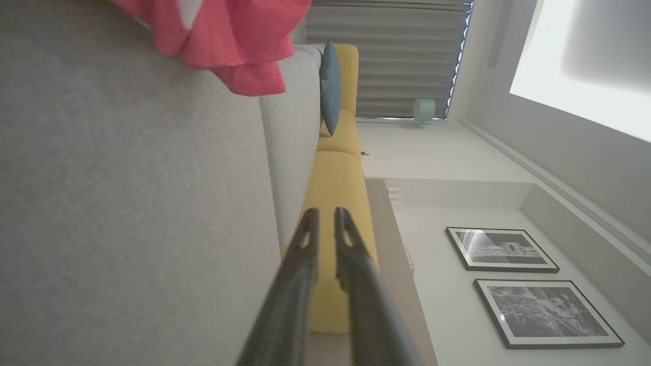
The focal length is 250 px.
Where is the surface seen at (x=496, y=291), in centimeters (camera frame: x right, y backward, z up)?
(100.8, -143.2, -57.4)

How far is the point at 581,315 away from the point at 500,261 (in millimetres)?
480

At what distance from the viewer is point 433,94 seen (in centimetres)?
359.1

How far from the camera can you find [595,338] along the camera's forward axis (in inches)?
46.68

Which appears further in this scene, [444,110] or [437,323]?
[444,110]

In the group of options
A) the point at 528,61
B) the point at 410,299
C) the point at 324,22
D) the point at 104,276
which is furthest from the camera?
the point at 324,22

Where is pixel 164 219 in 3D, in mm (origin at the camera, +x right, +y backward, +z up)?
(-115, -174, -18)

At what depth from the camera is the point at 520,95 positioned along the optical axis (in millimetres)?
2574

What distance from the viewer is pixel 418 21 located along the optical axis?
312.4 centimetres

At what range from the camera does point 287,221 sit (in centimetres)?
78.5

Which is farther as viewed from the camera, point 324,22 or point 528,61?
point 324,22

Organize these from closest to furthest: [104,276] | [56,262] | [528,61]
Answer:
[56,262], [104,276], [528,61]

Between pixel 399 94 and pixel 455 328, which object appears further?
pixel 399 94

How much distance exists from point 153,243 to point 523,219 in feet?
8.718

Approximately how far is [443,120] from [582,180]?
7.118 feet

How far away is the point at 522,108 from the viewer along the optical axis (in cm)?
253.8

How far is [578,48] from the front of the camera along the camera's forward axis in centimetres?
204.2

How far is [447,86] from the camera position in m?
3.529

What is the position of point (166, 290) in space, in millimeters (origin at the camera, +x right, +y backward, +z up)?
(-117, -179, -71)

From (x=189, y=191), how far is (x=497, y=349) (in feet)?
5.118

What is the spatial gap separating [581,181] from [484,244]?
971 mm

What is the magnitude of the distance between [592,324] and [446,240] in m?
0.884

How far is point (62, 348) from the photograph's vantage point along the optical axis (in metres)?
0.113
